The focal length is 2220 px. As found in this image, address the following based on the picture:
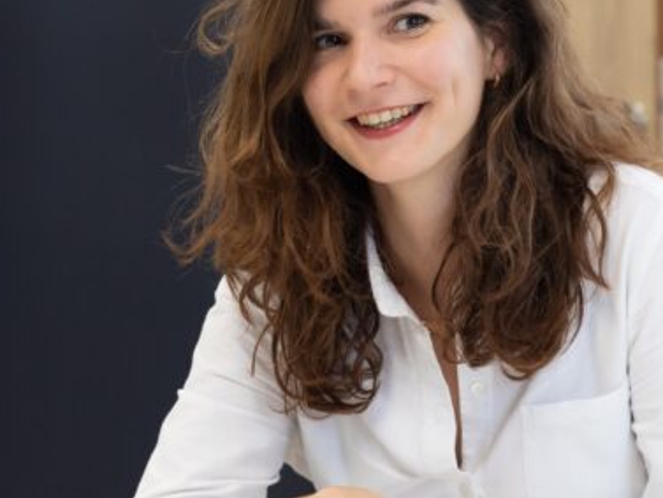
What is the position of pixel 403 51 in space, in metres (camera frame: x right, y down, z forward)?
(0.07, -0.18, 2.08)

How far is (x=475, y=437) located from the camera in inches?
79.9

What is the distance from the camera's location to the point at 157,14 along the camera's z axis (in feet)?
13.8

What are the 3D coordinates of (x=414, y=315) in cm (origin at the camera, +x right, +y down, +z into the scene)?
(8, 6, 205)

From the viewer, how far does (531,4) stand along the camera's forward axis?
216 centimetres

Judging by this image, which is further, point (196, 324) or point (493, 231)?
point (196, 324)

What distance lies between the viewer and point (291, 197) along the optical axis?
211cm

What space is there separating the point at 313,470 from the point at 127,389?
7.36 feet

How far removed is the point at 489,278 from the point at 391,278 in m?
0.11

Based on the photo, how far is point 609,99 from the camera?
2.24 meters

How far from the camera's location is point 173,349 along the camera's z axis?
4.24 meters

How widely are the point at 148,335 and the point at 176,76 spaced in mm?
500

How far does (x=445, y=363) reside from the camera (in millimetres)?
2034

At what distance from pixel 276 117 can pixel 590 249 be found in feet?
1.07

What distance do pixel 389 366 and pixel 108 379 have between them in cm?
232

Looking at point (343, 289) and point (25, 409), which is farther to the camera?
point (25, 409)

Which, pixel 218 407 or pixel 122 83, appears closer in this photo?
pixel 218 407

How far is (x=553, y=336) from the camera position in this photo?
199 cm

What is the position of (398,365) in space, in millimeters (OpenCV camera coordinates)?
(62, 108, 2057)

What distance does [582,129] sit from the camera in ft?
7.01

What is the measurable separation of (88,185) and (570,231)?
2.39 metres
